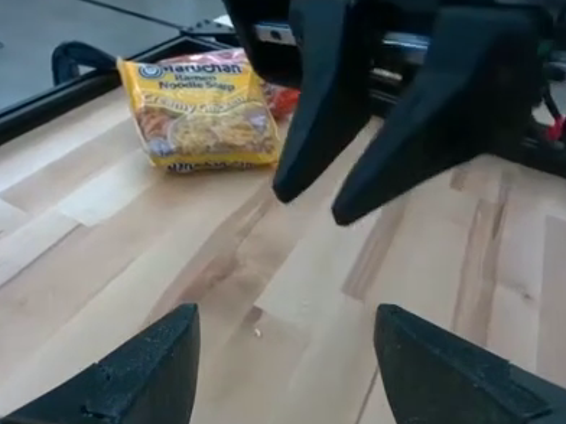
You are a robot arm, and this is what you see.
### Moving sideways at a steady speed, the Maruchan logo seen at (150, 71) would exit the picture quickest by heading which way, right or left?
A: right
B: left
B

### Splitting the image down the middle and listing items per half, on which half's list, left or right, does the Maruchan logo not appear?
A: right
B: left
A

